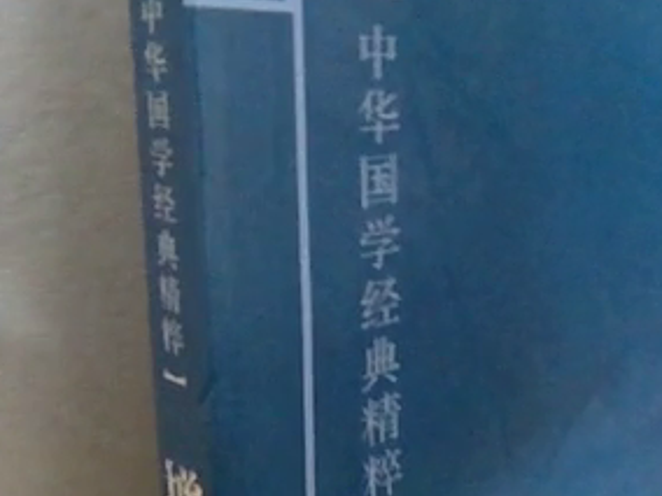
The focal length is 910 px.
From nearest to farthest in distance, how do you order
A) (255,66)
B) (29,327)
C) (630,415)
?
(255,66) < (29,327) < (630,415)

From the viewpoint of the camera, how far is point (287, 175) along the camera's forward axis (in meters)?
0.074

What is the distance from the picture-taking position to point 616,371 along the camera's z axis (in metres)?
0.112

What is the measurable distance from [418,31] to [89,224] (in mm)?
36

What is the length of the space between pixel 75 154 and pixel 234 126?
0.025m

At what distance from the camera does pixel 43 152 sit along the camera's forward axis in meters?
0.086

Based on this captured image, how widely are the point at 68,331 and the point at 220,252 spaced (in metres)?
0.028

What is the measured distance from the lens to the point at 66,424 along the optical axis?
9.5 cm

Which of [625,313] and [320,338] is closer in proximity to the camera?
[320,338]

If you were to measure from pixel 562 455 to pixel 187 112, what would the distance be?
67 millimetres

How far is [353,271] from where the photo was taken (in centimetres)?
8.1

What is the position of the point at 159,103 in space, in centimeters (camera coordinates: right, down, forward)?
(-1.2, -1.0, 6.8)

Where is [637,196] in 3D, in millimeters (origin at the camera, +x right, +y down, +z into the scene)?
(38, -6, 109)

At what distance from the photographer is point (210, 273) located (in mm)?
71

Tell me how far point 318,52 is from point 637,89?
1.93 inches

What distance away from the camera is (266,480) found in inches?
3.10

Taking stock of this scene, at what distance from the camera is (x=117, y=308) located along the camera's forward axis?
0.094 metres

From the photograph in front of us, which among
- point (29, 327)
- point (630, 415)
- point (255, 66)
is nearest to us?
point (255, 66)

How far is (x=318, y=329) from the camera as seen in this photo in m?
0.079

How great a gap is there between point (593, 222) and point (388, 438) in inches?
1.47

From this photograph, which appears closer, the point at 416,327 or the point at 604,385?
the point at 416,327

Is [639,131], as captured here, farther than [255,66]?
Yes

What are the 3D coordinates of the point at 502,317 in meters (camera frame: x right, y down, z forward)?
(0.019, 0.008, 0.098)
